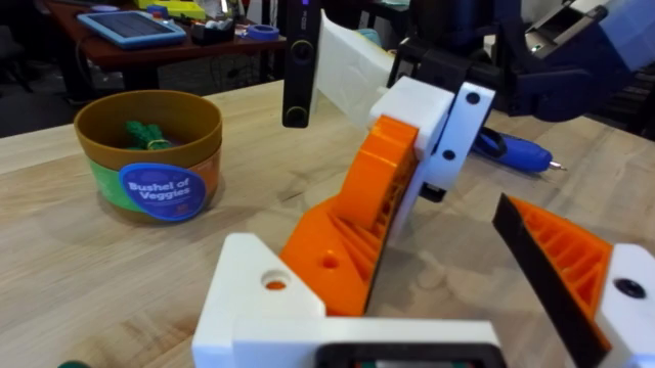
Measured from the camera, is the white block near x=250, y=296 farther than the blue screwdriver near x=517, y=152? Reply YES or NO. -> NO
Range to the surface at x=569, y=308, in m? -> 0.12 metres
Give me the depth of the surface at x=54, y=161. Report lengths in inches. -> 18 inches
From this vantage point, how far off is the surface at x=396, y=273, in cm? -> 37 centimetres
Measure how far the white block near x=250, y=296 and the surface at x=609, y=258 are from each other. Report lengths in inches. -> 5 inches
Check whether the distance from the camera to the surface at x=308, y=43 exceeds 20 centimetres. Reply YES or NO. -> YES
